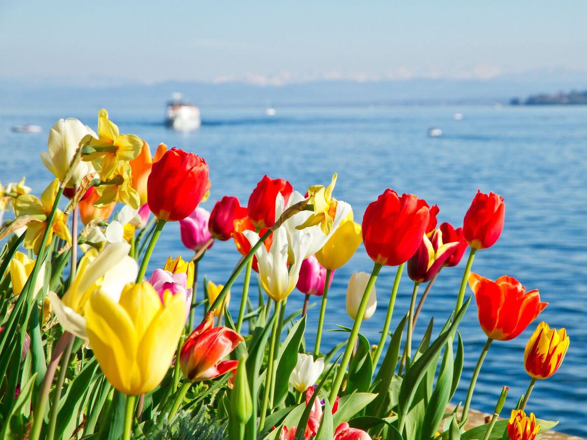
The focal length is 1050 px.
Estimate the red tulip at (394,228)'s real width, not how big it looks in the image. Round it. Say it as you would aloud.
Five centimetres.
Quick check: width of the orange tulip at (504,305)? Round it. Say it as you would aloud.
Seven centimetres.
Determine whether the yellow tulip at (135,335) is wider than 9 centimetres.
No.
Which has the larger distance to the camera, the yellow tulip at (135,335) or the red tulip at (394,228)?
The red tulip.
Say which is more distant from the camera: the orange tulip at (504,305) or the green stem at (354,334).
The orange tulip.
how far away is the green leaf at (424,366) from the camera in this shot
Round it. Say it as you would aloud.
Ninety-three centimetres.
